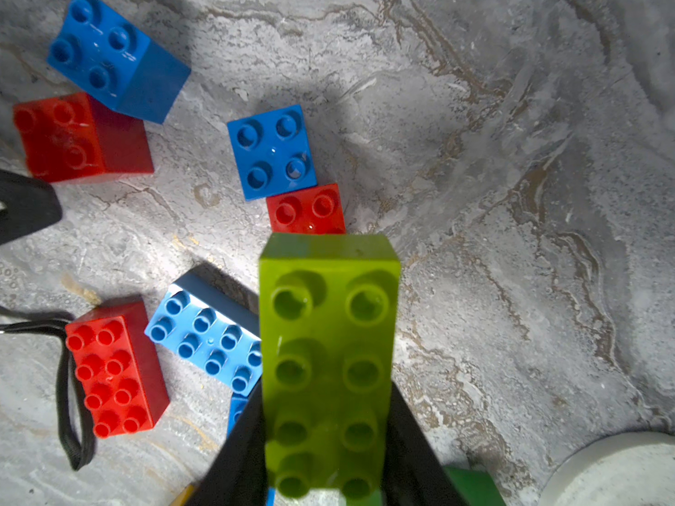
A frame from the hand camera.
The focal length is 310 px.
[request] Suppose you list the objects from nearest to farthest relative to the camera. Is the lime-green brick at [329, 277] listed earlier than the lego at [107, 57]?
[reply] yes
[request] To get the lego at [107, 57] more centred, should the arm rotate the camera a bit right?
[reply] no
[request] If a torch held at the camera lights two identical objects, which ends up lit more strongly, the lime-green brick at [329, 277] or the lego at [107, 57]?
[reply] the lime-green brick
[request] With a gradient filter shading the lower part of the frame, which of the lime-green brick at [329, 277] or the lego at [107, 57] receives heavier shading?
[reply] the lime-green brick
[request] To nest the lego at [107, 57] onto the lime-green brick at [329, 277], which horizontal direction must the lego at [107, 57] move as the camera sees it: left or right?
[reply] right
